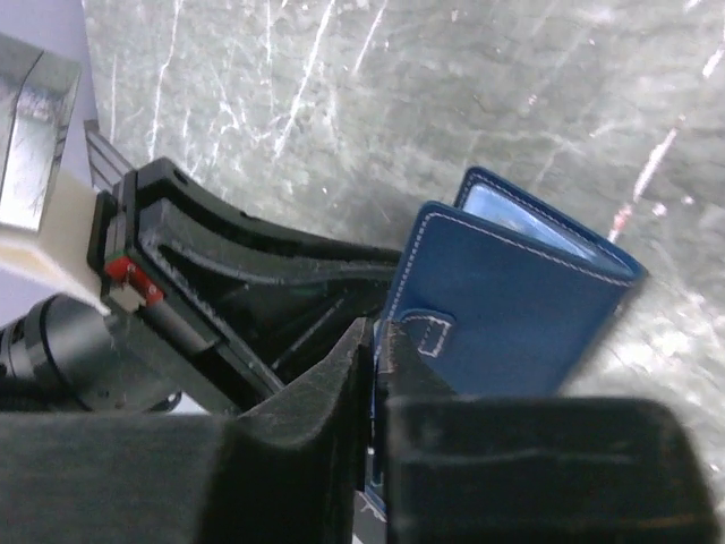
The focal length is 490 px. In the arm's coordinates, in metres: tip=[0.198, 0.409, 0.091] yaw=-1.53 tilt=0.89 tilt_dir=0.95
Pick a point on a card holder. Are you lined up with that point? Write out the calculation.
Card holder: at (512, 286)
Spot straight below the gripper: (456, 295)
Offset right in the picture ≈ 0.014 m
Offset up in the picture ≈ 0.003 m
Picture right, in the arm's axes = (cos(yaw), sin(yaw)) = (cos(-1.53), sin(-1.53)) = (0.041, -0.999)
Picture up, in the arm's axes = (-sin(yaw), cos(yaw)) = (0.999, 0.041)
Move = offset right · picture right + offset up · picture up = 0.014 · (0.041, -0.999) + 0.003 · (0.999, 0.041) = (0.004, -0.014) m
Goal = tip + move = (0.198, 0.409) + (0.004, -0.014) = (0.202, 0.395) m
Distance to move = √(0.004² + (-0.014)²) = 0.015 m
Lined up (within 0.02 m)? 0.015 < 0.02, so yes
